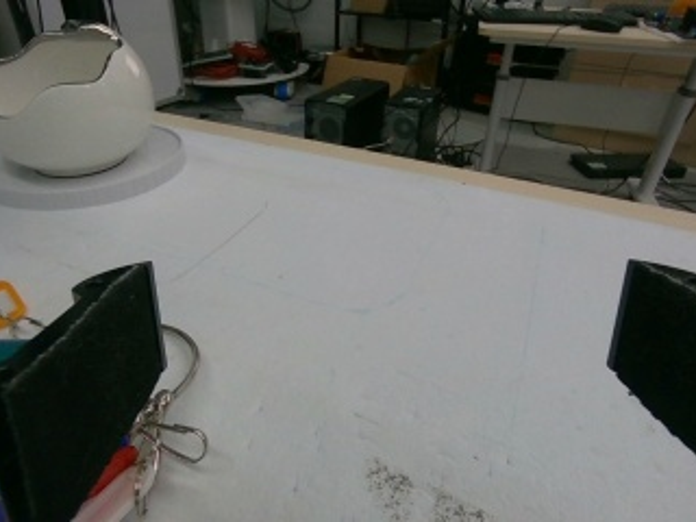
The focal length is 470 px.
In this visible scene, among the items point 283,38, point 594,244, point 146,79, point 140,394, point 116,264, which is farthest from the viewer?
point 283,38

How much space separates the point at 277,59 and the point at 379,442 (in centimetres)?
302.4

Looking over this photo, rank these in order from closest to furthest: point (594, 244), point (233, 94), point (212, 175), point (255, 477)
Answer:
point (255, 477)
point (594, 244)
point (212, 175)
point (233, 94)

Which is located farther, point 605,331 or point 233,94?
point 233,94

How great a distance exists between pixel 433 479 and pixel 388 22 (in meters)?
3.22

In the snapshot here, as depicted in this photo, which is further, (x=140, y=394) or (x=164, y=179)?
(x=164, y=179)

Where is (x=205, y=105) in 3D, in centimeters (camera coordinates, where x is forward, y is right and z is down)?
(267.7, -81.7, -89.1)

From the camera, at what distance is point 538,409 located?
217 mm

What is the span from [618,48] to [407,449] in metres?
1.27

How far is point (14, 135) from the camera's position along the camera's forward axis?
1.069ft

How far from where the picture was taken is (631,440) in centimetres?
20.6

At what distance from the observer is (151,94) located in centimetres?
38.5

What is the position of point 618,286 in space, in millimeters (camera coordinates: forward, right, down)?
(298, 168, 16)

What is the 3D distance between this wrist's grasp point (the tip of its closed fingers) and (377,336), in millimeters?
146

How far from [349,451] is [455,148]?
202.1 centimetres

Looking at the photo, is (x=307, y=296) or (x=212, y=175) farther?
(x=212, y=175)

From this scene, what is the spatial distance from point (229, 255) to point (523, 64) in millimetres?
2275

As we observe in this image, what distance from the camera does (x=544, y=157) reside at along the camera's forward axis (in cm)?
218.9

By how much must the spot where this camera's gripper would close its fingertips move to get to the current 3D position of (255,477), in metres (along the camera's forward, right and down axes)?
(0.072, -0.042, 0.079)

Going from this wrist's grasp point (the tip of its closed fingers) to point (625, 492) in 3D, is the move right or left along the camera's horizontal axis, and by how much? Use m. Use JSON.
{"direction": "right", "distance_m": 0.102}

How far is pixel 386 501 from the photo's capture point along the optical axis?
0.589 feet

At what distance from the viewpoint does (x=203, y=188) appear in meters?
0.39

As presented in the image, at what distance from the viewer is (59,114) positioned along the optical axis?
32.1 cm

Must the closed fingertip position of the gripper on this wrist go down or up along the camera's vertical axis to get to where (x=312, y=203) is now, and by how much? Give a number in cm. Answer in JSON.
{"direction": "up", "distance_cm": 5.2}

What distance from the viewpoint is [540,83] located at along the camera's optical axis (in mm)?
1384

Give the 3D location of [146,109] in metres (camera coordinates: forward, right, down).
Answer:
(0.375, -0.162, -0.122)

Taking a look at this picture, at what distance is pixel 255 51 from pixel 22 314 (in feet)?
9.33
